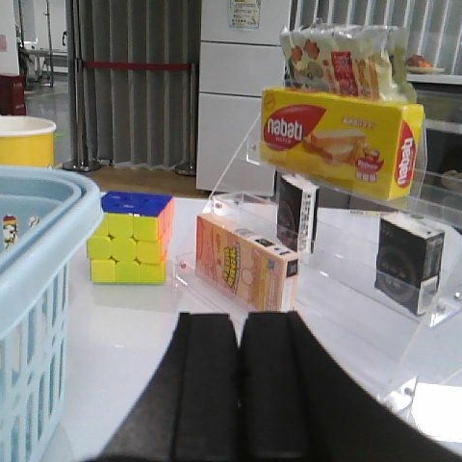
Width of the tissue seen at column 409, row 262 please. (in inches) The tissue seen at column 409, row 262: about 2.1 in.
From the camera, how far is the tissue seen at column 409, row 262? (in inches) About 15.6 in.
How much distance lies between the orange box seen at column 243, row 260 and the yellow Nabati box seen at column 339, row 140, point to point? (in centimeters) I'd say 16.5 cm.
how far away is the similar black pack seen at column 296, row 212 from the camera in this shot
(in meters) About 0.499 m from the camera.
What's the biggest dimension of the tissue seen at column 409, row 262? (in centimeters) I'd say 7.8 cm.
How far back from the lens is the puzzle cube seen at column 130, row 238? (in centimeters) That's 56.4 cm.
